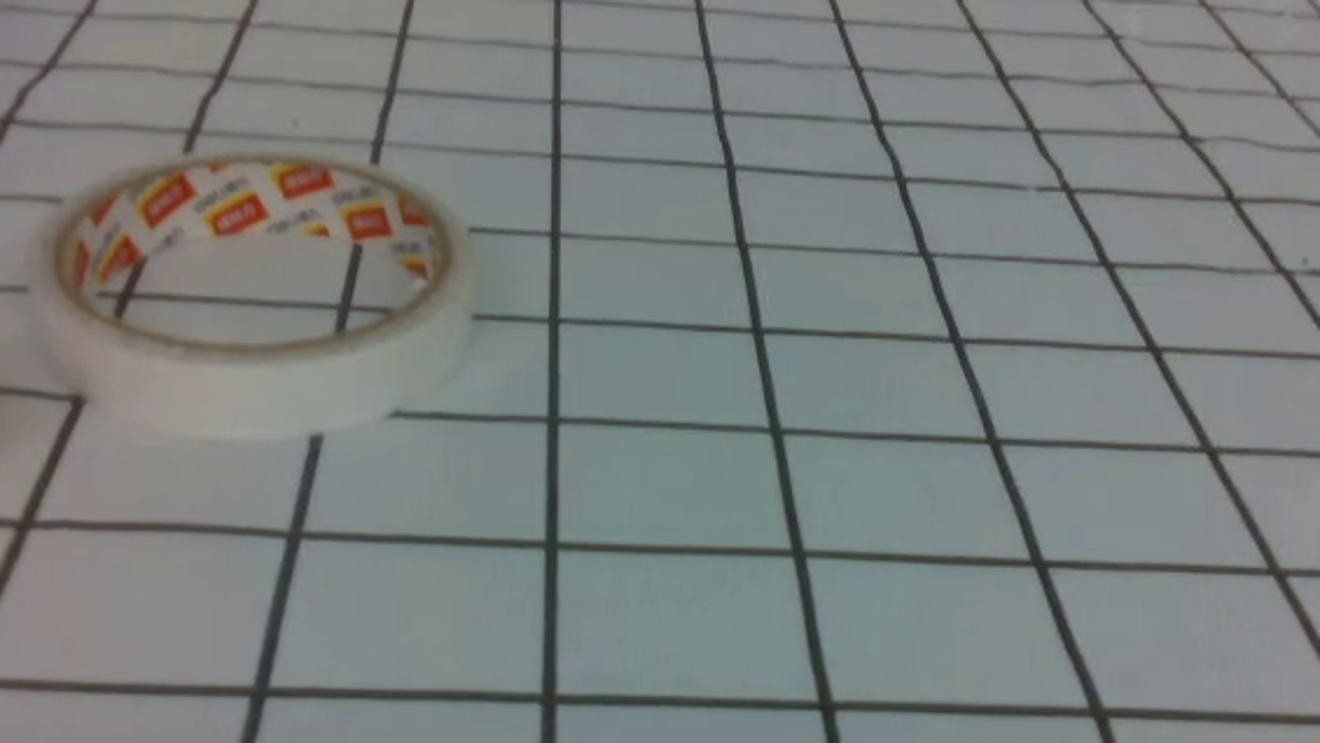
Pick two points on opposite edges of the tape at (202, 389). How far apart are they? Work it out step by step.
True size ≈ 8.9 cm
Opposite edges: (33, 297), (468, 297)
Size in the image = 468 - 33 = 435 px
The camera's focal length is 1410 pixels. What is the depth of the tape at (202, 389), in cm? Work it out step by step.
Depth = focal length * true size / size in the image = 1410 * 8.9 / 435 = 28.8 cm
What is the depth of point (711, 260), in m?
0.37
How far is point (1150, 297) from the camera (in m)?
0.37
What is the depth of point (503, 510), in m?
0.28
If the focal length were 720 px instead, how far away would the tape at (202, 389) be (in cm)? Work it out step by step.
Depth = focal length * true size / size in the image = 720 * 8.9 / 435 = 14.7 cm
